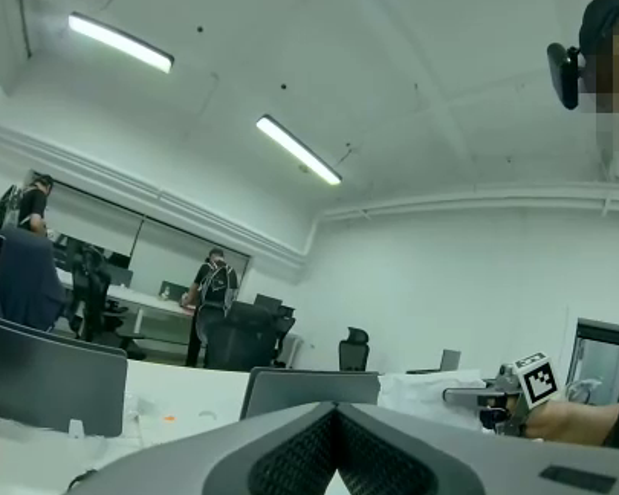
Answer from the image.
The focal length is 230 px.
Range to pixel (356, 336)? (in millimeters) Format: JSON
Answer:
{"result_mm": 2382}
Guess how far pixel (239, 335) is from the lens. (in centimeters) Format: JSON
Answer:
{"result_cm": 147.1}
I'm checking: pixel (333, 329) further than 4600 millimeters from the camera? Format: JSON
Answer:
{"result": false}
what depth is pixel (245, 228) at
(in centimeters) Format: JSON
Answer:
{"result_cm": 337.5}
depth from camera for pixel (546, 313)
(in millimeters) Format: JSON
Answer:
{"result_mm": 1479}
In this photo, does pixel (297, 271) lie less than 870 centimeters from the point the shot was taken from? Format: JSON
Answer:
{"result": true}
